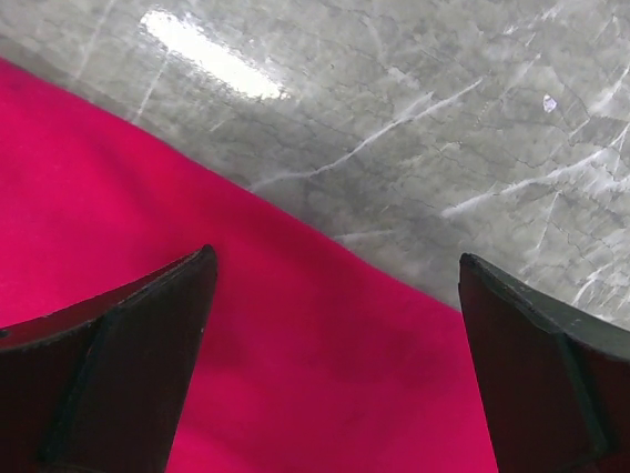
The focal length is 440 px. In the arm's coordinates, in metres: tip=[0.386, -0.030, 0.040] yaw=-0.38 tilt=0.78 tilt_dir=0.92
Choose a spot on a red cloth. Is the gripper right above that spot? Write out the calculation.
Red cloth: pixel (334, 370)
Where the gripper would land: (323, 245)
Offset right in the image ≈ 0.005 m
Offset up in the image ≈ -0.055 m
Image right, in the arm's axes = (cos(yaw), sin(yaw)) = (cos(-0.38), sin(-0.38)) = (0.929, -0.371)
Image up, in the arm's axes = (-sin(yaw), cos(yaw)) = (0.371, 0.929)
Move = offset right * image right + offset up * image up = 0.005 * (0.929, -0.371) + (-0.055) * (0.371, 0.929) = (-0.016, -0.053) m
Target = tip + move = (0.386, -0.030) + (-0.016, -0.053) = (0.370, -0.083) m
Length of the move = sqrt((-0.016)^2 + (-0.053)^2) = 0.055 m
Lined up (within 0.02 m)? 0.055 >= 0.02, so no
